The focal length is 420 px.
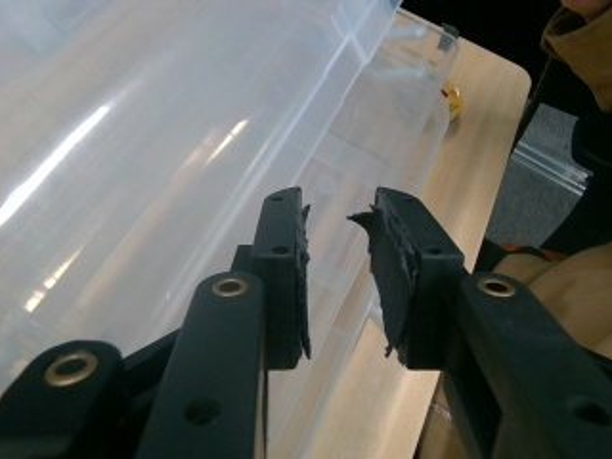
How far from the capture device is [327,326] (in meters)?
0.344

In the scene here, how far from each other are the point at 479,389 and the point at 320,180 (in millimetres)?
338

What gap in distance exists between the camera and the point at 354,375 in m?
0.333

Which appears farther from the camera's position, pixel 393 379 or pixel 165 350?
pixel 393 379

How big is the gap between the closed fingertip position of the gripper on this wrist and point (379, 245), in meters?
0.017

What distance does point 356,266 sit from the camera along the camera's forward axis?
371mm

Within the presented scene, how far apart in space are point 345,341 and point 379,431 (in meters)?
0.072

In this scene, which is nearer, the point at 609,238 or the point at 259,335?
the point at 259,335

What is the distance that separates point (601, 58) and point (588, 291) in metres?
0.205

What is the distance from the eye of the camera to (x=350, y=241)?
1.246 feet

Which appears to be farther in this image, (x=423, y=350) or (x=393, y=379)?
(x=393, y=379)

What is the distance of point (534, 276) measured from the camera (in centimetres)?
43.8

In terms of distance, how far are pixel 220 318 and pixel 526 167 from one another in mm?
1439

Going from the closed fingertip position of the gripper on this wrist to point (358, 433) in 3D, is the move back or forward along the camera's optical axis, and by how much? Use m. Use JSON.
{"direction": "forward", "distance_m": 0.208}

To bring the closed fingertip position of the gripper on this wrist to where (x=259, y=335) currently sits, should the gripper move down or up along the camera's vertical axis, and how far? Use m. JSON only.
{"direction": "down", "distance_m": 0.021}

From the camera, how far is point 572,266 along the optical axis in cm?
41.2

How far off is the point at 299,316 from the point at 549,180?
1445 mm

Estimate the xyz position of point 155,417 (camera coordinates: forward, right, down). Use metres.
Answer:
(0.050, -0.018, 0.023)

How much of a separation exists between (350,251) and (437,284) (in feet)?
0.969

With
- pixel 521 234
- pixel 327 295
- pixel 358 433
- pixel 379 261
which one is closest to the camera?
pixel 379 261

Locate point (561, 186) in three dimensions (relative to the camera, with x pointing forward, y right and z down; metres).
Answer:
(1.299, 0.806, -0.136)

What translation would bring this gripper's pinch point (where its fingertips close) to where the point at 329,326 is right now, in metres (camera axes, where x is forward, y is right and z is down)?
(0.235, 0.015, 0.084)

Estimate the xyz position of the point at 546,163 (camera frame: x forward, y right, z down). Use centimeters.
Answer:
(130.1, 75.8, -20.8)

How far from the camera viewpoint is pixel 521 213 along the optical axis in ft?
4.040

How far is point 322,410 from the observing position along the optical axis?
313mm

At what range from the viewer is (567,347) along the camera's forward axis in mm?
60

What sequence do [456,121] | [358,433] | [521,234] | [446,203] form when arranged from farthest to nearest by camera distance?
[521,234]
[456,121]
[446,203]
[358,433]
